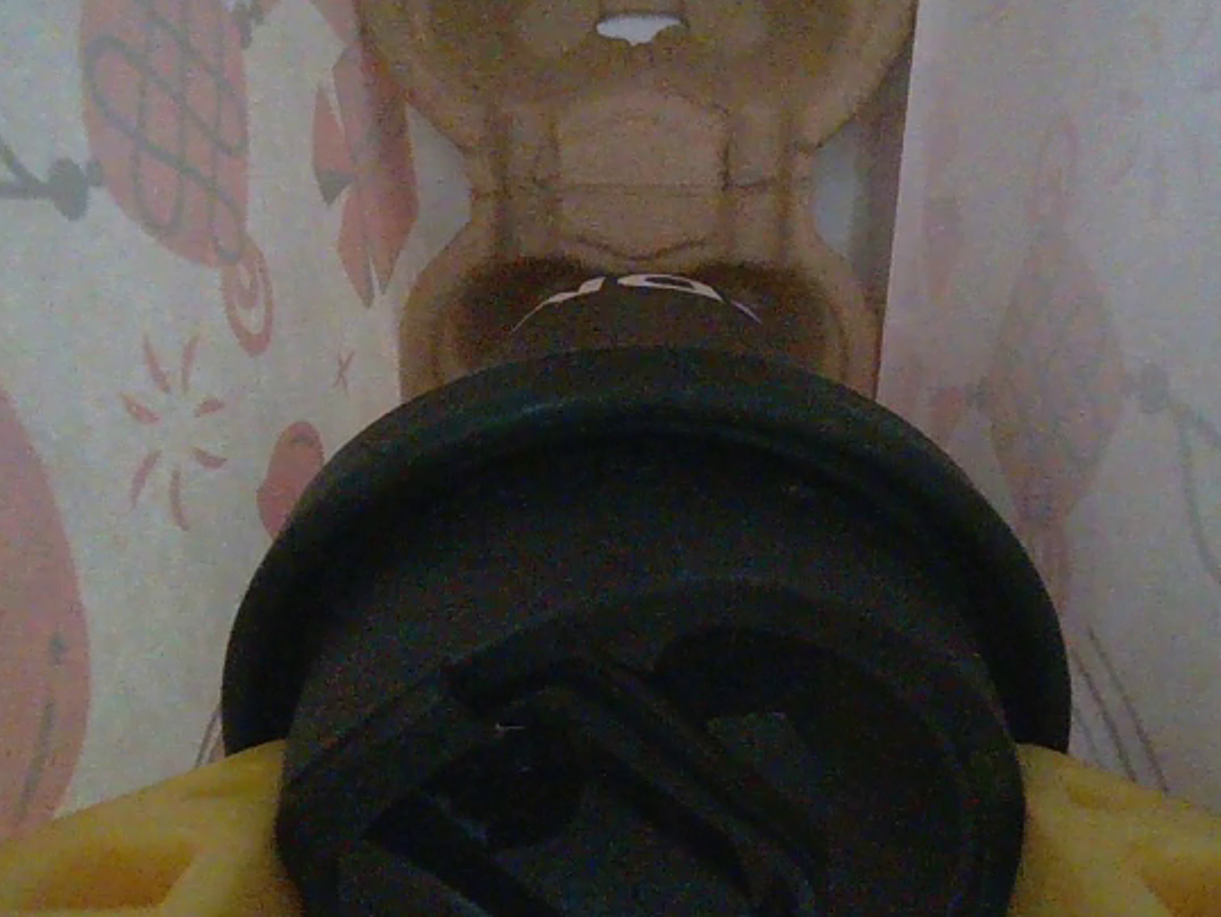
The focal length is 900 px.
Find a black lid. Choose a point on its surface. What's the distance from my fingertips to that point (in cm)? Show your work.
Where the fingertips would meet: pixel (662, 795), depth ~ 9.4 cm
Black lid: pixel (650, 659), depth ~ 6.8 cm
Forward = object depth - fingertip depth = 6.8 - 9.4 = -2.6 cm
Right of the fingertips ~ -0.1 cm
Down from the fingertips ~ -2.0 cm
Distance = sqrt(forward**2 + right**2 + down**2) = sqrt((-2.6)**2 + (-0.1)**2 + (-2.0)**2) = 3.3 cm
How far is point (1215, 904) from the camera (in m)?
0.070
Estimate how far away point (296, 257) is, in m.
0.144
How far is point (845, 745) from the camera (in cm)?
7.4
